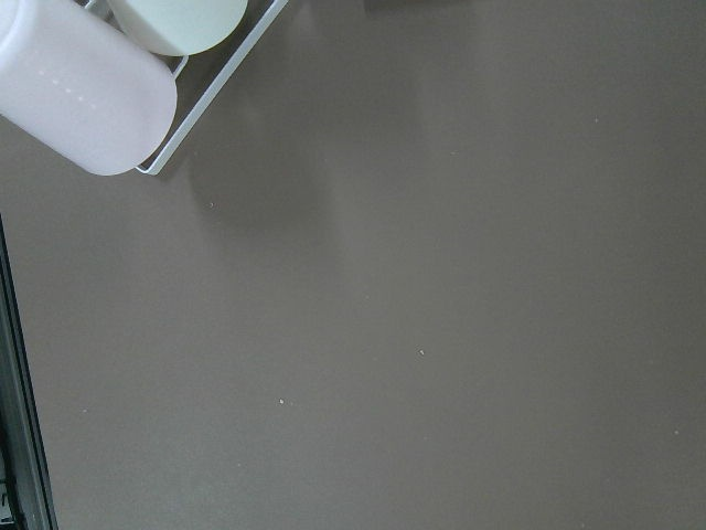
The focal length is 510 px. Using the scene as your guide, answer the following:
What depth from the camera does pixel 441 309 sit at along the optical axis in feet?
1.218

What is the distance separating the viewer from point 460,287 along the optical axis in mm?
369

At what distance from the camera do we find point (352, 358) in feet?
1.242

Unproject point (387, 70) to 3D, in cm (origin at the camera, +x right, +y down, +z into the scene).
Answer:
(2.4, -14.0, 36.2)

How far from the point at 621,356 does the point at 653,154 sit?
143mm

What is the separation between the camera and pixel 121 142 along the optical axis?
0.267 meters

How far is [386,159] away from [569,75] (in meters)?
0.138

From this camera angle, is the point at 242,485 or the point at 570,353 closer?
the point at 570,353

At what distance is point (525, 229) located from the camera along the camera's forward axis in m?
0.363

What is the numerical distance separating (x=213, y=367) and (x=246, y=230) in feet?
0.348

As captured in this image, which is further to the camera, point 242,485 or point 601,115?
point 242,485

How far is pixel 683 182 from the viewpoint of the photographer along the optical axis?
35.3cm

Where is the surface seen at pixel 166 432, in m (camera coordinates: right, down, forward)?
(-0.143, 0.126, 0.393)

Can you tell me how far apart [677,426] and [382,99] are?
31.4cm

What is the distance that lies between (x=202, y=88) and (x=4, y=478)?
0.339 metres

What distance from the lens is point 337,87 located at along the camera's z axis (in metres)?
0.365

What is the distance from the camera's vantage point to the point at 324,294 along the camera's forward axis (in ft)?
1.235

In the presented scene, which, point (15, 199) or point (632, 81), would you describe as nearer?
point (632, 81)

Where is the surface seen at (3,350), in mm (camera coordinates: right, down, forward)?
(-270, 64, 394)

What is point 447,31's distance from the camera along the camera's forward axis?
0.357 metres

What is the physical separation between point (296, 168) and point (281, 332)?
121 millimetres
